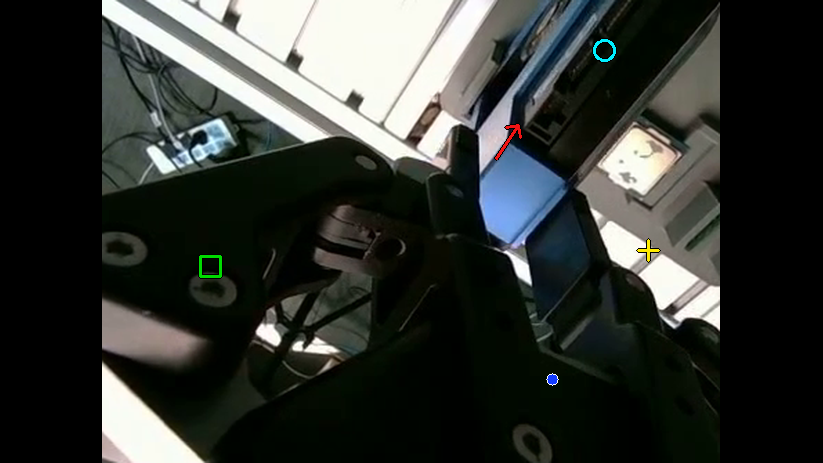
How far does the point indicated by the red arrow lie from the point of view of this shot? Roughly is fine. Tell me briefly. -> I'd say 15 centimeters.
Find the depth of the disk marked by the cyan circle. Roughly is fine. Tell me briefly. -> It's roughly 13 centimeters from the lens.
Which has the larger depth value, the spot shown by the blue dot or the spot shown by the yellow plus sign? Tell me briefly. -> The spot shown by the yellow plus sign.
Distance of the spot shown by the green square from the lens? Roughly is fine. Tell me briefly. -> It's 7 centimeters away.
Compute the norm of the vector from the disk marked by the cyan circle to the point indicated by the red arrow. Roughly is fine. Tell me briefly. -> My estimate is 3 centimeters.
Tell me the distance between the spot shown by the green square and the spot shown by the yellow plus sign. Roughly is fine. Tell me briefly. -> Just about 31 centimeters.
